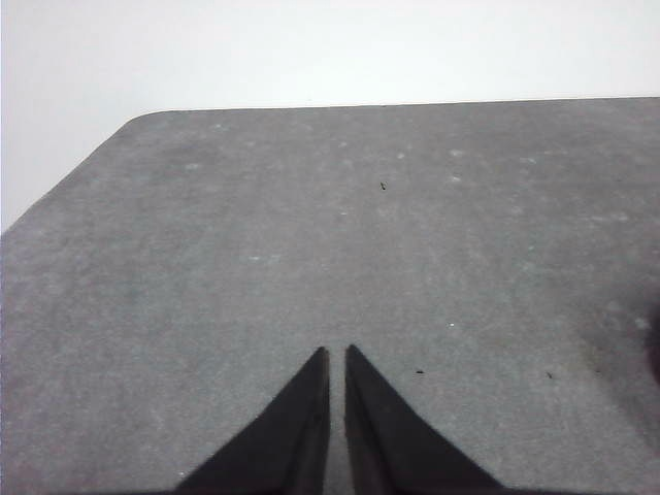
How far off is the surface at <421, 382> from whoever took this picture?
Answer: Looks like 26.7 cm.
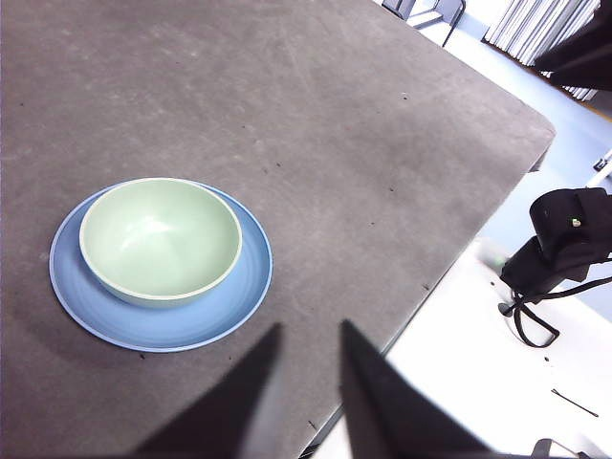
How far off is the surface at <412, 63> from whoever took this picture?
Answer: Looks like 90.7 cm.
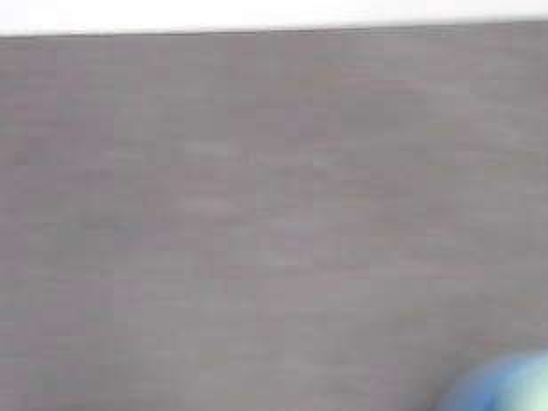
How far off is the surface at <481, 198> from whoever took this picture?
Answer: Looks like 62.1 cm.
